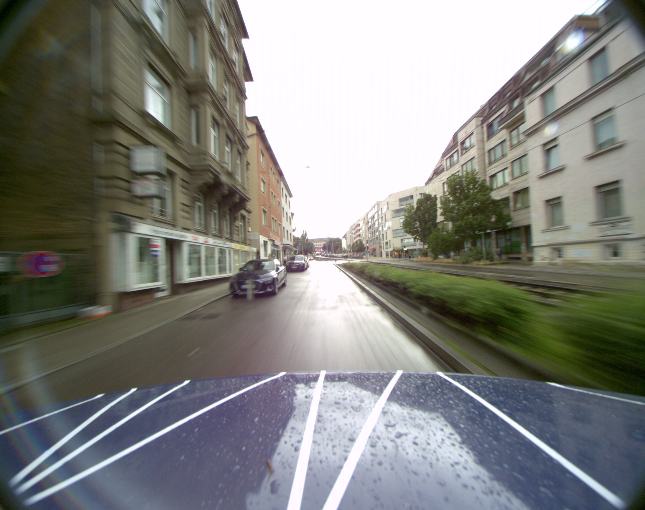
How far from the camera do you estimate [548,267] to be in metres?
17.2

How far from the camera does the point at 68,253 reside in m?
6.31

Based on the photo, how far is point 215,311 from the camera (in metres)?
7.15

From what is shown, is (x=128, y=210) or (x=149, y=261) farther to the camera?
(x=149, y=261)

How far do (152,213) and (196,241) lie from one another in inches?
75.8

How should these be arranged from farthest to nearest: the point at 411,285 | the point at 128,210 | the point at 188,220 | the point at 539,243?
the point at 539,243 → the point at 188,220 → the point at 128,210 → the point at 411,285

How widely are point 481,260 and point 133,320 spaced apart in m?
27.2

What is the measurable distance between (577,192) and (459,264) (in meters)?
12.2

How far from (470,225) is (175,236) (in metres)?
25.2

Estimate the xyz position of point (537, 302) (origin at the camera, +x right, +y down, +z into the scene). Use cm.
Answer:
(719, 151, 763)

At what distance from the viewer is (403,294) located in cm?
659

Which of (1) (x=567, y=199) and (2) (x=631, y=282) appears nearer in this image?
(2) (x=631, y=282)

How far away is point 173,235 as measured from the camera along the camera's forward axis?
26.7 ft

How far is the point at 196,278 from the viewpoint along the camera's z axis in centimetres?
1028

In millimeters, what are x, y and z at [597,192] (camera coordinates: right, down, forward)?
(17138, -4036, 14185)

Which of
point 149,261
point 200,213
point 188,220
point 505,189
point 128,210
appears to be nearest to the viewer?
point 128,210

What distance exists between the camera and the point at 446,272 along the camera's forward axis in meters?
18.0

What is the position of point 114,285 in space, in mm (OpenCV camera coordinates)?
(-5793, 756, 6265)

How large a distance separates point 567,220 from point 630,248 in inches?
149

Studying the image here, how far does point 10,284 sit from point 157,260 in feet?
9.62

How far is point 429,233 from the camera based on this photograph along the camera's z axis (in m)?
34.4

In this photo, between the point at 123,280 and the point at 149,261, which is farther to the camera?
the point at 149,261

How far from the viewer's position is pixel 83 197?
20.9 ft
